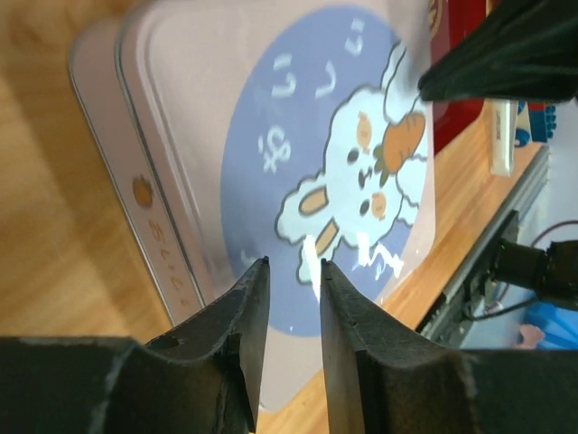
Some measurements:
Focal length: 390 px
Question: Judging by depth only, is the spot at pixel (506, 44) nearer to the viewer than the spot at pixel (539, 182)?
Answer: Yes.

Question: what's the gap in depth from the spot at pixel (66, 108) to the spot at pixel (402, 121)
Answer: 68 mm.

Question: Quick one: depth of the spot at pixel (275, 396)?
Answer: 184 mm.

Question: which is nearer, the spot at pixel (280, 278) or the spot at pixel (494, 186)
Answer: The spot at pixel (280, 278).

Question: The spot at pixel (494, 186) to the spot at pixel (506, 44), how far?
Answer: 412 mm.

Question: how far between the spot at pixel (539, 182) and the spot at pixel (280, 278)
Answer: 753 mm.

